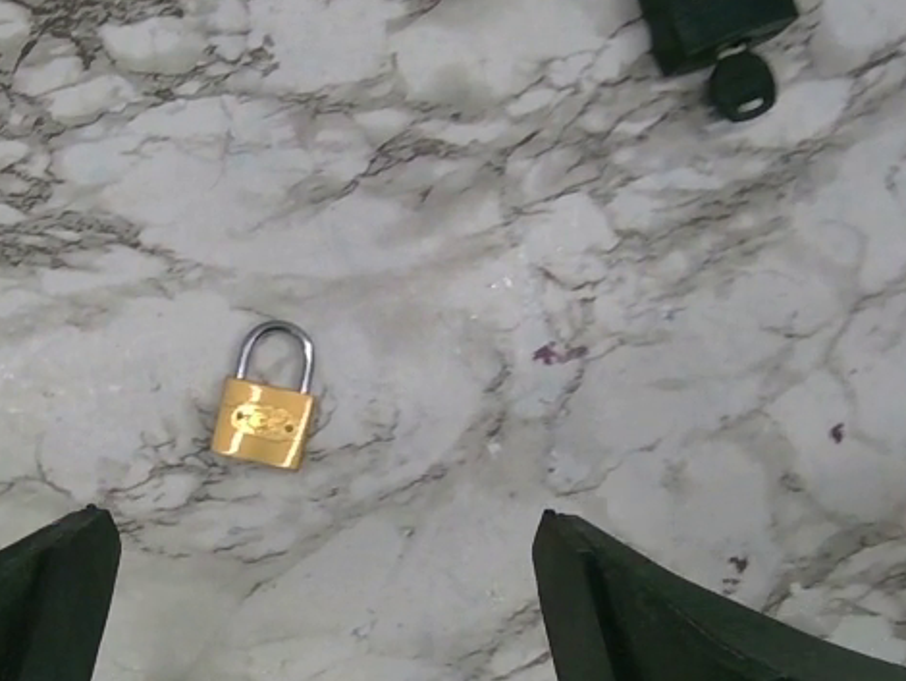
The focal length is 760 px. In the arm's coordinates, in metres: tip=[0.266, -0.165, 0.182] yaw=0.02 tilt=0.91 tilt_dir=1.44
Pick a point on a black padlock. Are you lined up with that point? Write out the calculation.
Black padlock: at (706, 10)
Going straight down, the gripper lands at: (269, 490)
Offset right in the picture ≈ 0.178 m
Offset up in the picture ≈ 0.197 m
Picture right, in the arm's axes = (cos(yaw), sin(yaw)) = (cos(0.02), sin(0.02)) = (1.000, 0.020)
Picture up, in the arm's axes = (-sin(yaw), cos(yaw)) = (-0.020, 1.000)
Move = offset right × picture right + offset up × picture up = 0.178 × (1.000, 0.020) + 0.197 × (-0.020, 1.000) = (0.174, 0.201) m
New position = tip + move = (0.266, -0.165) + (0.174, 0.201) = (0.440, 0.036) m
Distance to move = √(0.174² + 0.201²) = 0.266 m
Lined up (within 0.02 m)? 0.266 ≥ 0.02, so no
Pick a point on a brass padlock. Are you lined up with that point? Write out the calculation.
Brass padlock: at (265, 421)
Going straight down, the gripper lands at: (269, 490)
Offset right in the picture ≈ -0.002 m
Offset up in the picture ≈ 0.028 m
Picture right, in the arm's axes = (cos(yaw), sin(yaw)) = (cos(0.02), sin(0.02)) = (1.000, 0.020)
Picture up, in the arm's axes = (-sin(yaw), cos(yaw)) = (-0.020, 1.000)
Move = offset right × picture right + offset up × picture up = -0.002 × (1.000, 0.020) + 0.028 × (-0.020, 1.000) = (-0.003, 0.028) m
New position = tip + move = (0.266, -0.165) + (-0.003, 0.028) = (0.263, -0.137) m
Distance to move = √((-0.003)² + 0.028²) = 0.028 m
Lined up (within 0.02 m)? 0.028 ≥ 0.02, so no
